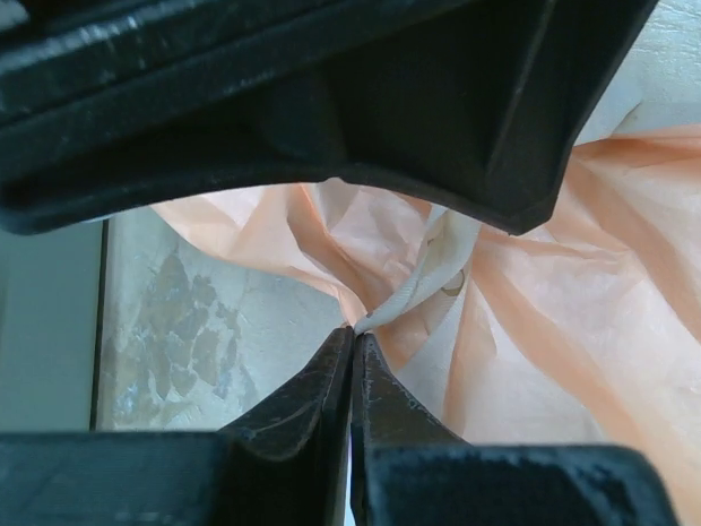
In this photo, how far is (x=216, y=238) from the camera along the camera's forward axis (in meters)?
0.192

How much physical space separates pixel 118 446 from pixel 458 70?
0.076m

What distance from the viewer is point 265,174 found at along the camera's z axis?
0.233 feet

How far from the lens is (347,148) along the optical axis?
80 millimetres

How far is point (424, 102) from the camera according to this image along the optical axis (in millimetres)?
84

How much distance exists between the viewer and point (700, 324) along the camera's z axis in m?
0.144

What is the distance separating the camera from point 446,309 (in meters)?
0.169

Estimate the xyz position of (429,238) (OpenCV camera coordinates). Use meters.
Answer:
(0.024, -0.008, 0.147)

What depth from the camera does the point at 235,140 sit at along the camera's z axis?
2.77 inches

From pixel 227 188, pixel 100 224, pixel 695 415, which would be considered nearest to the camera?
pixel 227 188

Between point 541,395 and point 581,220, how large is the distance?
6.1 cm

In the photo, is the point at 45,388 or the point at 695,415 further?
the point at 45,388

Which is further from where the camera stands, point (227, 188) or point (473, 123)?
point (473, 123)

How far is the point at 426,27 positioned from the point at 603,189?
11.5 centimetres

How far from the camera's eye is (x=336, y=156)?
77mm

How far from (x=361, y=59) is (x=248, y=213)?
0.120m

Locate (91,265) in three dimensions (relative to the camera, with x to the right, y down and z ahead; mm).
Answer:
(-157, 1, 303)

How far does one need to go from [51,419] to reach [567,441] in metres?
0.263

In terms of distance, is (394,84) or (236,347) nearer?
(394,84)

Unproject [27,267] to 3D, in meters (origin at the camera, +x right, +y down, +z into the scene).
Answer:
(-0.168, 0.002, 0.262)

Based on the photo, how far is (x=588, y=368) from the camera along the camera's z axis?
15.5 centimetres

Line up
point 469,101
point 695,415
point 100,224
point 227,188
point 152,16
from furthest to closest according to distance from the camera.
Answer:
point 100,224 > point 695,415 > point 469,101 > point 227,188 > point 152,16

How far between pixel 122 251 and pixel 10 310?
7.5 centimetres
